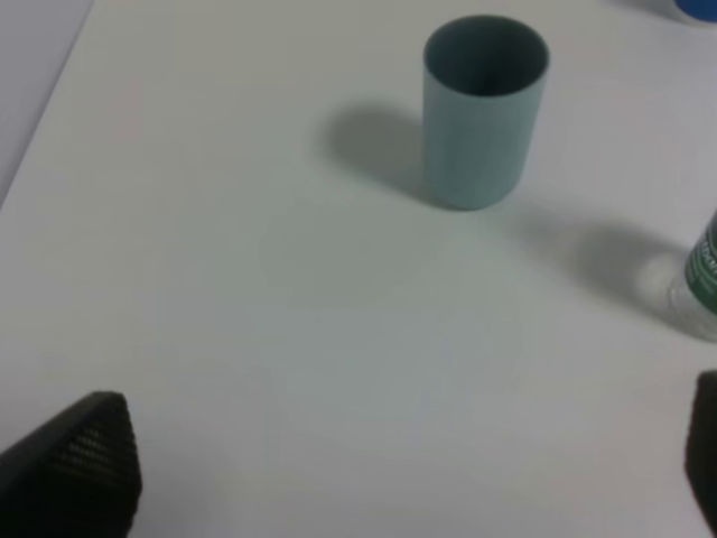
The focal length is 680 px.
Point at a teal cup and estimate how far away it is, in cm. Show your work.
Pixel: (486, 62)
Opposite edges: (424, 112), (537, 113)
Apparent span = √((537 - 424)² + (113 - 112)²) = 113 px
Actual span ≈ 6.6 cm
Depth = focal length · actual span / apparent span = 680 · 6.6 / 113 = 39.7 cm
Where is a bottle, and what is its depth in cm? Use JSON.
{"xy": [692, 311], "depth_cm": 39.4}
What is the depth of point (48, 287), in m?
0.435
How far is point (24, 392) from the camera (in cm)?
38.7
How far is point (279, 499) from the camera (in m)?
0.342
